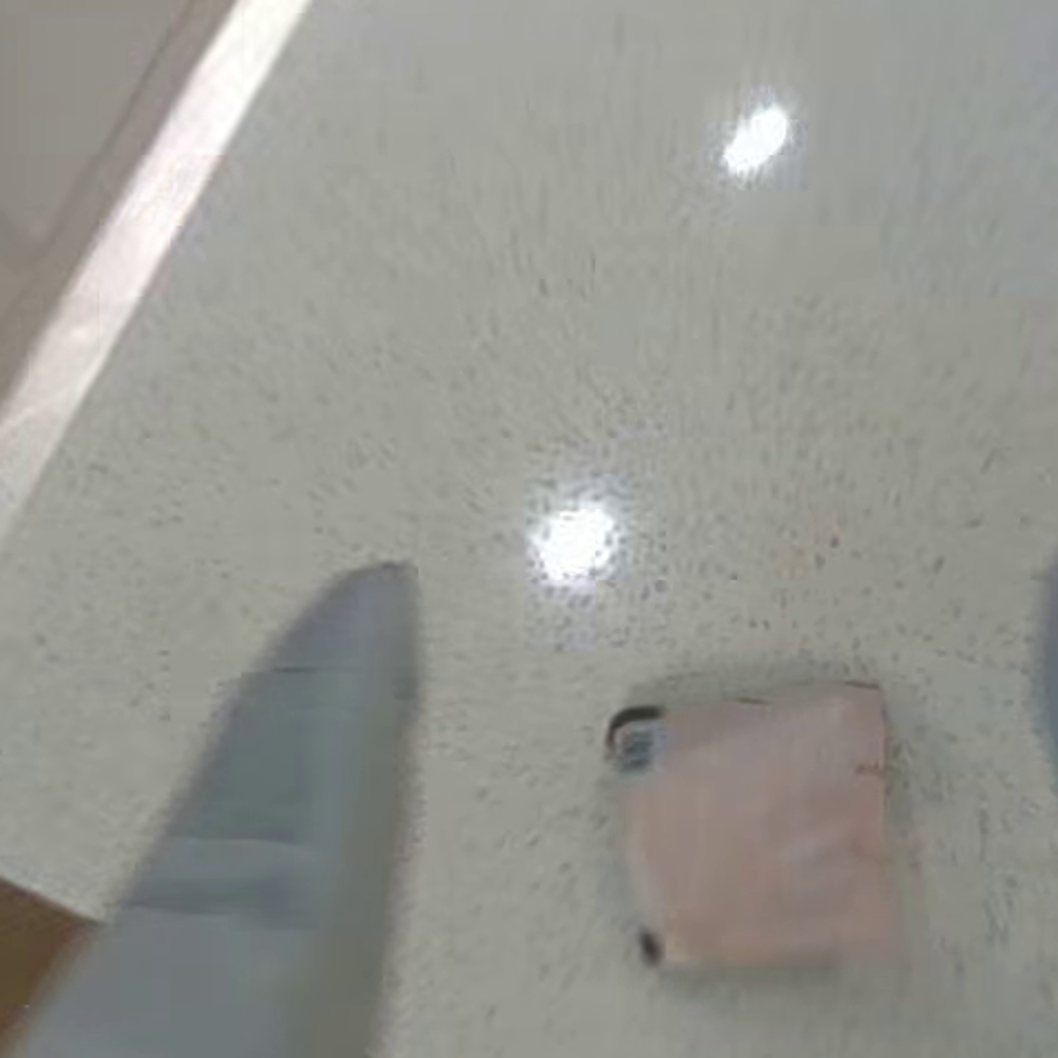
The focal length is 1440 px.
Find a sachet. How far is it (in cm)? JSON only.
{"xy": [755, 824], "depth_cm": 41.5}
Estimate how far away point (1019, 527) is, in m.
0.425
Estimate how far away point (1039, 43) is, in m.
0.478
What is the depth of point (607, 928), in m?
0.420
